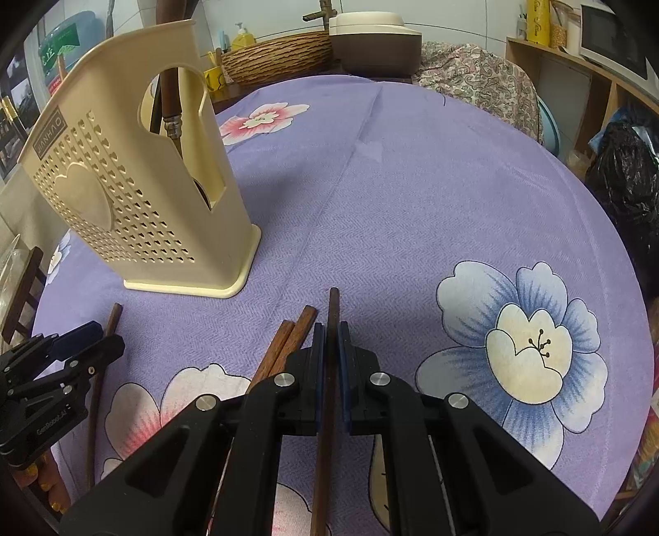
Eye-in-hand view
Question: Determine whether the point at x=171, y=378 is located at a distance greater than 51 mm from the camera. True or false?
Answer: True

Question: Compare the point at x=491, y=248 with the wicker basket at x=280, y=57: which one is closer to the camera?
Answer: point at x=491, y=248

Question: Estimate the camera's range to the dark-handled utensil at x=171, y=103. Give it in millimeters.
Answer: 79

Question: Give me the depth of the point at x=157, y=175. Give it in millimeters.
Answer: 82

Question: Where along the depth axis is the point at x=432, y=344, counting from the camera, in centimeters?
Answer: 11.9

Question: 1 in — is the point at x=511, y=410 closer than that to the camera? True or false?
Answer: False

